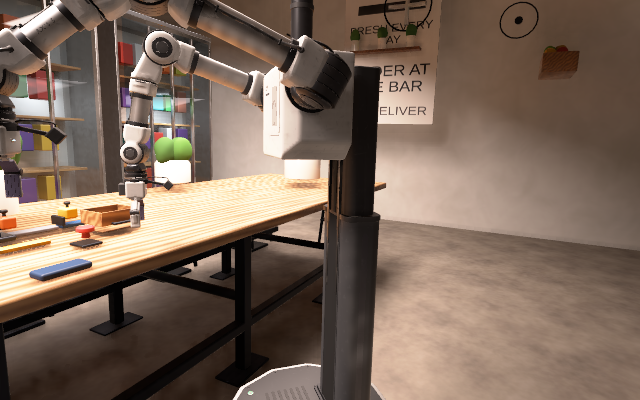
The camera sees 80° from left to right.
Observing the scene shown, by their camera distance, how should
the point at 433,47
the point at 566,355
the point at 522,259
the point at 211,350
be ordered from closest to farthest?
the point at 211,350, the point at 566,355, the point at 522,259, the point at 433,47

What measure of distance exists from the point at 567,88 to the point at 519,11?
1.073 meters

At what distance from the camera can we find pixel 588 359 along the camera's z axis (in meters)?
2.091

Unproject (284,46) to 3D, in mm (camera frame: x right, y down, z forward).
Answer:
(-72, -310, 775)

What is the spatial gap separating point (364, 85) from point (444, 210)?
4492 millimetres

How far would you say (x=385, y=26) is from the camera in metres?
4.670

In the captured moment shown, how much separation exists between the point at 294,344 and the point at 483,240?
10.568 feet

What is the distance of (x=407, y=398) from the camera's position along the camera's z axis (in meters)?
1.730

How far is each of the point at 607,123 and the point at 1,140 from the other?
5311 mm

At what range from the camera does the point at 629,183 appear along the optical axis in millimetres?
4292

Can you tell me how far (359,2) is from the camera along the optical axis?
4773 mm

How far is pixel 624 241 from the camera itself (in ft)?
14.374

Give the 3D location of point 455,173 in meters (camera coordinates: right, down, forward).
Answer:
(1.801, -0.352, 5.097)

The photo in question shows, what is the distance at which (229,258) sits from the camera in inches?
124.87

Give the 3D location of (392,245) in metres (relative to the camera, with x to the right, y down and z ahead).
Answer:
(0.802, 0.503, 4.240)

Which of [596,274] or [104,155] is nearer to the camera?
[596,274]

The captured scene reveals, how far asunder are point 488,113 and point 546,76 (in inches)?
35.27

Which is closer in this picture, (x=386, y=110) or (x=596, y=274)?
(x=596, y=274)

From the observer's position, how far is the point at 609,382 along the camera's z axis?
1892mm

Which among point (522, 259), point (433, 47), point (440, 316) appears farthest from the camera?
point (433, 47)

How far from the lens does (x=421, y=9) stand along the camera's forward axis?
4464 millimetres

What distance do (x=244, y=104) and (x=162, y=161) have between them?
14.132 feet
